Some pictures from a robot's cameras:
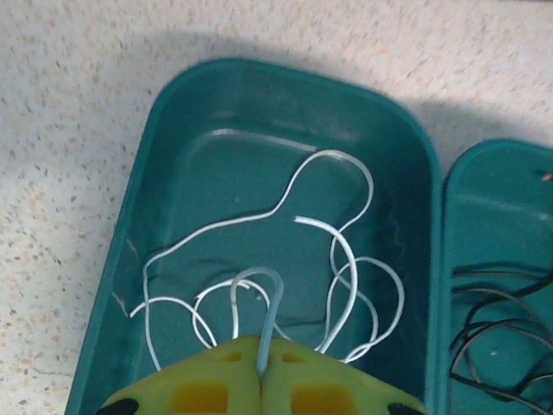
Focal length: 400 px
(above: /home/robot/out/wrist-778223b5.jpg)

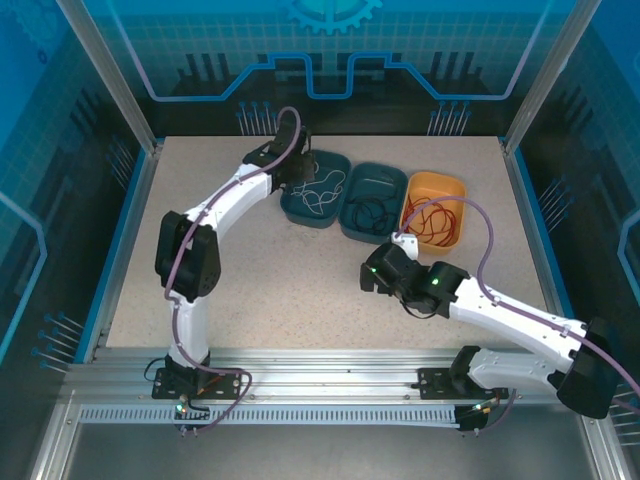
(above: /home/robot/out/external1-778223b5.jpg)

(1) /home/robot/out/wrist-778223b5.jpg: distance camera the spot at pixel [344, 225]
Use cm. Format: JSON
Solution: {"result_cm": 27}
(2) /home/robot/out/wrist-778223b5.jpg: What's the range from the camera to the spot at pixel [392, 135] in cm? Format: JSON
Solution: {"result_cm": 25}
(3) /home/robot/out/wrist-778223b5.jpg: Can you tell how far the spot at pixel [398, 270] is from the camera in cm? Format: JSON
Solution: {"result_cm": 24}
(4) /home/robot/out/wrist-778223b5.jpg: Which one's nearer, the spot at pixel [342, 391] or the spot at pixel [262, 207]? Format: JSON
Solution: {"result": "spot at pixel [342, 391]"}
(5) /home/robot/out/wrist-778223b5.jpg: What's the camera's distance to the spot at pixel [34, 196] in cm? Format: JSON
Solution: {"result_cm": 24}
